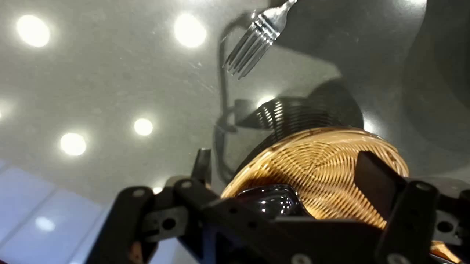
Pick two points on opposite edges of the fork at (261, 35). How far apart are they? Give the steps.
True size ≈ 2.6 cm
Edges: (250, 26), (272, 43)
Size in the image = √((272 − 250)² + (43 − 26)²) = 28 px
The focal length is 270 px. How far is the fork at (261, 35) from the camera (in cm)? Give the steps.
Distance = focal length × true size ÷ size in the image = 270 × 2.6 ÷ 28 = 25.1 cm
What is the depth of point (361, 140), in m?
0.24
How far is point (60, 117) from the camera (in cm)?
30.3
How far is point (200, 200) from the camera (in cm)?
10.4
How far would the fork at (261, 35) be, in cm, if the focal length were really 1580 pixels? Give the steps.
Distance = focal length × true size ÷ size in the image = 1580 × 2.6 ÷ 28 = 146.7 cm
